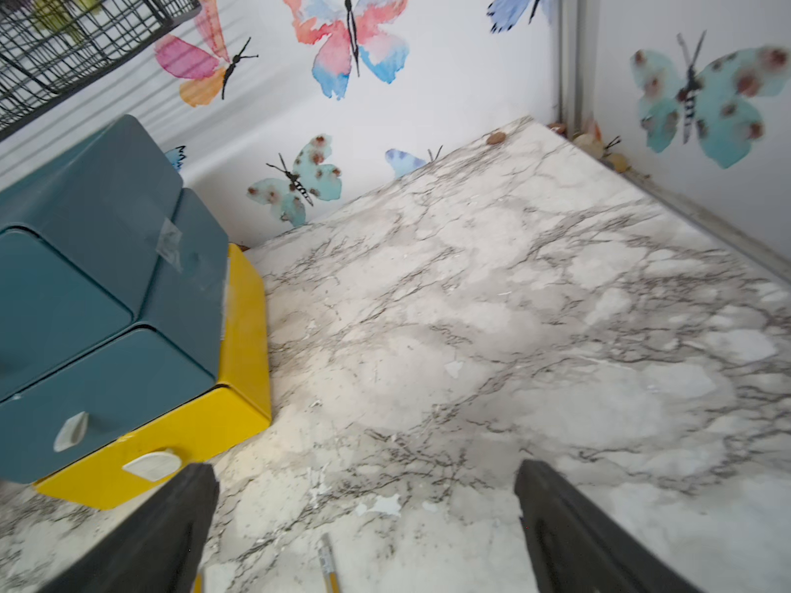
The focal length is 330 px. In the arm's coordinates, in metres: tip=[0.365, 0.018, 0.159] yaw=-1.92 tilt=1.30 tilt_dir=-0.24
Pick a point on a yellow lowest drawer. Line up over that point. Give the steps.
Yellow lowest drawer: at (230, 414)
Spot straight below the gripper: (457, 581)
Offset right in the picture ≈ -0.155 m
Offset up in the picture ≈ 0.102 m
Picture right, in the arm's axes = (cos(yaw), sin(yaw)) = (cos(-1.92), sin(-1.92)) = (-0.342, -0.940)
Picture up, in the arm's axes = (-sin(yaw), cos(yaw)) = (0.940, -0.342)
Move = offset right × picture right + offset up × picture up = -0.155 × (-0.342, -0.940) + 0.102 × (0.940, -0.342) = (0.149, 0.111) m
New position = tip + move = (0.365, 0.018) + (0.149, 0.111) = (0.514, 0.129) m
Distance to move = √(0.149² + 0.111²) = 0.186 m
Already lined up (within 0.02 m)? 0.186 ≥ 0.02, so no
